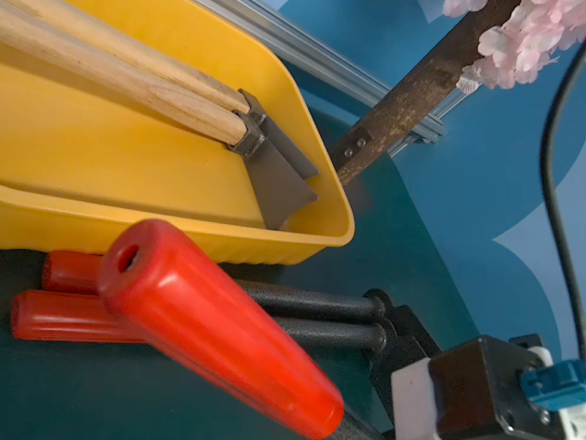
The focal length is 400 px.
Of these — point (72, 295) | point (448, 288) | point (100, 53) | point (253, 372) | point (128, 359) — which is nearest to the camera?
point (253, 372)

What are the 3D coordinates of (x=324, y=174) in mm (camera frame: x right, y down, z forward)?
(29, -40, 422)

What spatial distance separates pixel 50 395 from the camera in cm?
19.7

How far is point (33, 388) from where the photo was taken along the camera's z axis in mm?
193

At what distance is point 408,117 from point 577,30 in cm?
16.3

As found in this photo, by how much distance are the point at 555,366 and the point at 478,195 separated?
66.3cm

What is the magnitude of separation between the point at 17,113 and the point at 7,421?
7.65 inches

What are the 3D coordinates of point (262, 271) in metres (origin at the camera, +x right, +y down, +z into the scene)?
(-0.031, 0.048, 0.374)

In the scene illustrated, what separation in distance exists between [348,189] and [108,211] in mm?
426

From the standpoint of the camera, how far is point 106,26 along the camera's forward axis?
0.926 feet

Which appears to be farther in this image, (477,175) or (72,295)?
(477,175)

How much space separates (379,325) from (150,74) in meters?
0.308

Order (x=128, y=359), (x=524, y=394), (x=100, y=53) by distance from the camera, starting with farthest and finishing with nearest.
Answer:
(x=100, y=53) > (x=128, y=359) > (x=524, y=394)

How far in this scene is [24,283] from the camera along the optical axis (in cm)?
21.7

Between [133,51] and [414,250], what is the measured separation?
0.499m

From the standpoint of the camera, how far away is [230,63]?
1.461ft

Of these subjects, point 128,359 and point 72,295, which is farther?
point 128,359

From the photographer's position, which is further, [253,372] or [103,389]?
[103,389]

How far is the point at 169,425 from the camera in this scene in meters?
0.235

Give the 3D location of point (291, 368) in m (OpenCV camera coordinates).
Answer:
(-0.001, 0.041, 0.114)

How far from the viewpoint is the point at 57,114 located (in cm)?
29.4

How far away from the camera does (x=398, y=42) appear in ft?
2.143

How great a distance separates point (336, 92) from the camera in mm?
623
